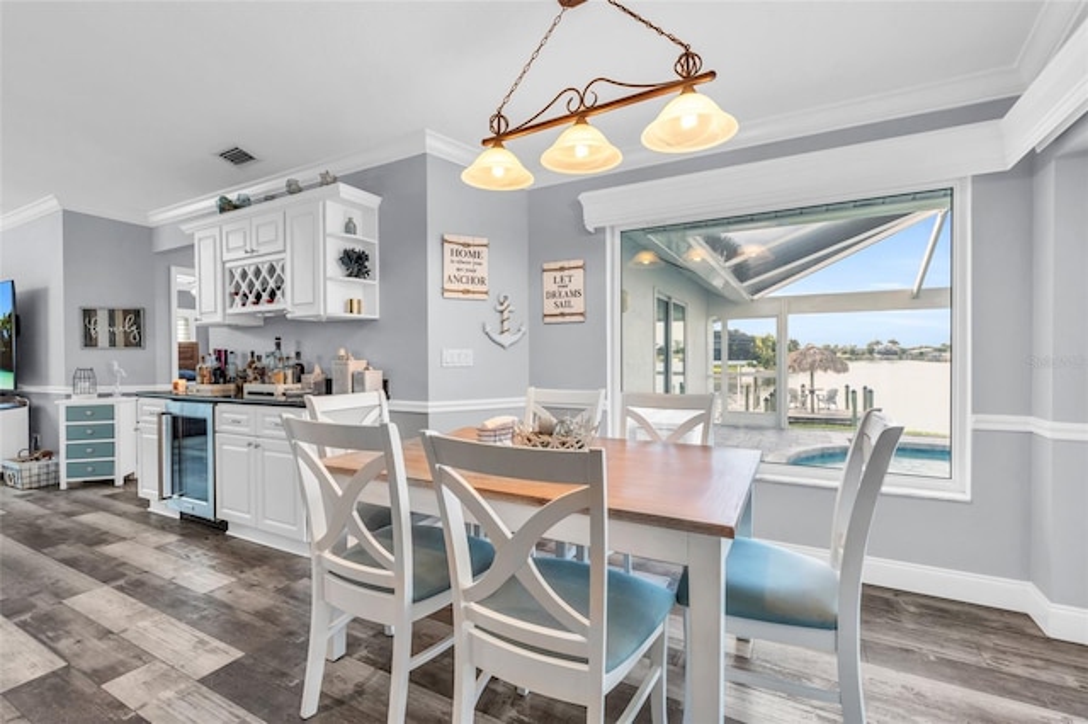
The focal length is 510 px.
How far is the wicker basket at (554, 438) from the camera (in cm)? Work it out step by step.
Endpoints: (514, 433), (592, 438)
Actual size: about 25.5 cm
Size in the image = sqrt((592 - 514)^2 + (438 - 433)^2) = 78 px
Depth = focal length * actual size / size in the image = 510 * 25.5 / 78 = 166.7 cm
